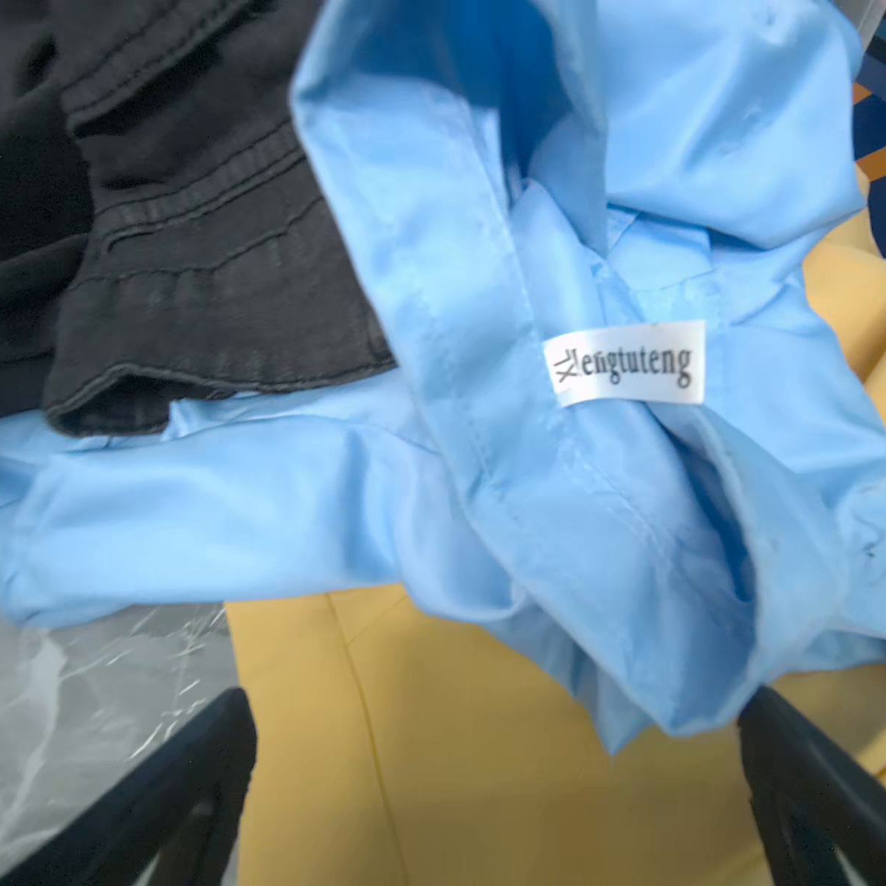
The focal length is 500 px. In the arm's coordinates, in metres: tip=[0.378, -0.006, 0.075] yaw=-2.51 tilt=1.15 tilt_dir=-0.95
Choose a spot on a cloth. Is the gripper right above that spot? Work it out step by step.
Cloth: at (436, 770)
Going straight down, the gripper lands at: (488, 750)
Error right in the image ≈ -0.014 m
Error up in the image ≈ -0.004 m
Image right, in the arm's axes = (cos(yaw), sin(yaw)) = (cos(-2.51), sin(-2.51)) = (-0.807, -0.590)
Image up, in the arm's axes = (-sin(yaw), cos(yaw)) = (0.590, -0.807)
Move = error right · image right + error up · image up = -0.014 · (-0.807, -0.590) + (-0.004) · (0.590, -0.807) = (0.009, 0.011) m
New position = tip + move = (0.378, -0.006) + (0.009, 0.011) = (0.387, 0.005) m
Distance to move = √(0.009² + 0.011²) = 0.014 m
Lined up (within 0.02 m)? 0.014 < 0.02, so yes
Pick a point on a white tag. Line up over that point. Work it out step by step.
White tag: at (619, 361)
Going straight down, the gripper lands at: (488, 750)
Error right in the image ≈ 0.027 m
Error up in the image ≈ 0.059 m
Image right, in the arm's axes = (cos(yaw), sin(yaw)) = (cos(-2.51), sin(-2.51)) = (-0.807, -0.590)
Image up, in the arm's axes = (-sin(yaw), cos(yaw)) = (0.590, -0.807)
Move = error right · image right + error up · image up = 0.027 · (-0.807, -0.590) + 0.059 · (0.590, -0.807) = (0.013, -0.064) m
New position = tip + move = (0.378, -0.006) + (0.013, -0.064) = (0.391, -0.070) m
Distance to move = √(0.013² + (-0.064)²) = 0.065 m
Lined up before moving (within 0.02 m)? 0.065 ≥ 0.02, so no
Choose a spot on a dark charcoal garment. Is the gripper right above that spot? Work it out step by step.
Dark charcoal garment: at (156, 278)
Going straight down, the gripper lands at: (488, 750)
Error right in the image ≈ -0.104 m
Error up in the image ≈ 0.111 m
Image right, in the arm's axes = (cos(yaw), sin(yaw)) = (cos(-2.51), sin(-2.51)) = (-0.807, -0.590)
Image up, in the arm's axes = (-sin(yaw), cos(yaw)) = (0.590, -0.807)
Move = error right · image right + error up · image up = -0.104 · (-0.807, -0.590) + 0.111 · (0.590, -0.807) = (0.149, -0.028) m
New position = tip + move = (0.378, -0.006) + (0.149, -0.028) = (0.527, -0.034) m
Distance to move = √(0.149² + (-0.028)²) = 0.152 m
Lined up (within 0.02 m)? 0.152 ≥ 0.02, so no
